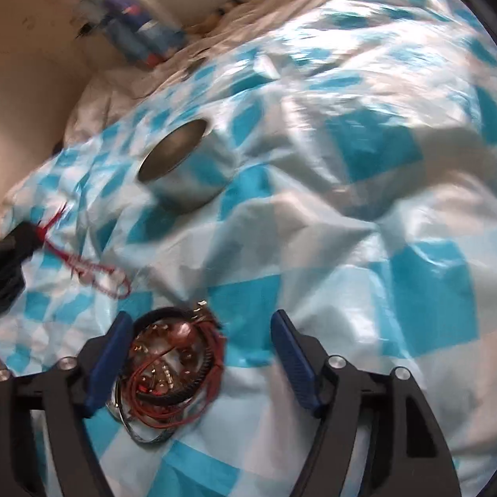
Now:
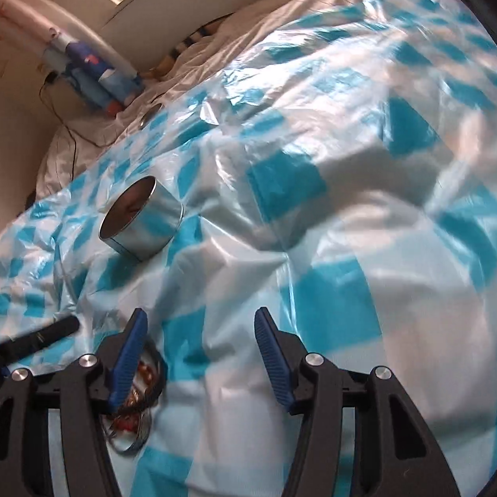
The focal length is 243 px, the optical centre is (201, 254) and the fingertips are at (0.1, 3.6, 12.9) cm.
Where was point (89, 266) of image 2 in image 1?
[119, 215]
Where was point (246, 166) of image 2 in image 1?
[325, 117]
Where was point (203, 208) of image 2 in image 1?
[271, 158]
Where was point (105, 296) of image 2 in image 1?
[136, 250]
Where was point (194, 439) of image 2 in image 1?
[245, 443]
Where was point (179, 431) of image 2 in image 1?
[228, 431]
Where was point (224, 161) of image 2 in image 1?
[296, 109]
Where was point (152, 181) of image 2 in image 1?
[203, 124]
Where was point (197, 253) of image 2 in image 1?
[266, 207]
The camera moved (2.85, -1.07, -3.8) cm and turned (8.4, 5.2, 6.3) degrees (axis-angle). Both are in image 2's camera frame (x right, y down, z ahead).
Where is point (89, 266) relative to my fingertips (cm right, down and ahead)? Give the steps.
Same point in image 1: (119, 215)
Lens distortion: small
With the camera's turn undone = (119, 215) rotated by (-8.4, -5.2, -6.3) degrees = (93, 261)
Disparity in y = 261 - 266 = -5 px, too small to triangulate
Depth by eye ≈ 32.9 cm
Right of the camera ≈ -16.3 cm
Down from the camera ≈ 1.7 cm
Offset = (right, down, depth) - fingertips = (-16.3, 1.7, 32.9) - (0.1, 3.6, 12.9) = (-16.4, -1.9, 20.0) cm
Between the fingers? no
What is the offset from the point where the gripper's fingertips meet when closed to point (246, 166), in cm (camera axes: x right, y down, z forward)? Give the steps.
Same point in image 1: (325, 117)
Lens distortion: too large to triangulate
Depth by eye ≈ 20.2 cm
Right of the camera ≈ 4.0 cm
Down from the camera ≈ -7.7 cm
Offset = (right, down, depth) - fingertips = (4.0, -7.7, 20.2) - (0.1, 3.6, 12.9) = (3.9, -11.3, 7.3) cm
Between the fingers? no
